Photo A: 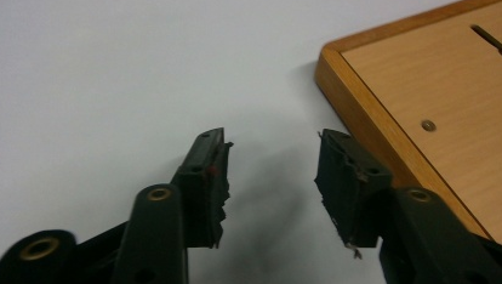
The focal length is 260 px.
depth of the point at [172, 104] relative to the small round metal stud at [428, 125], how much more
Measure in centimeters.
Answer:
About 2.5 cm
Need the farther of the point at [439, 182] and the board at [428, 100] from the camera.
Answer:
The board at [428, 100]
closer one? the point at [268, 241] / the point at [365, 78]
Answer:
The point at [268, 241]
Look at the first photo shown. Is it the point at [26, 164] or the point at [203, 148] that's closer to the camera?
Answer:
The point at [203, 148]
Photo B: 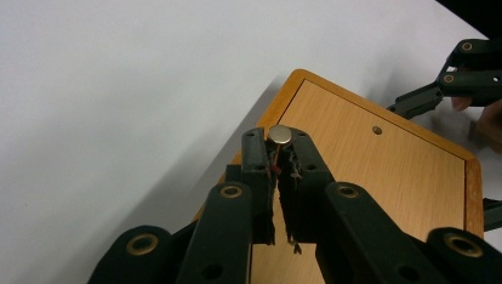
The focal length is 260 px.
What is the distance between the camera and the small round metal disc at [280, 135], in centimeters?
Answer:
About 8.6 cm
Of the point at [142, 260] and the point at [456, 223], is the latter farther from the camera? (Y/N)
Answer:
Y
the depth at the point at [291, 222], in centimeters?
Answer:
About 7.6 cm
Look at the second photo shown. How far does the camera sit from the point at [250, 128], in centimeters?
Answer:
About 15.8 cm
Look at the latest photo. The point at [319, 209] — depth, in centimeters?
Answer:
About 7.1 cm
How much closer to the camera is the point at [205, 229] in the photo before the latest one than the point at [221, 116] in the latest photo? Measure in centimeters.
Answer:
7.4 cm
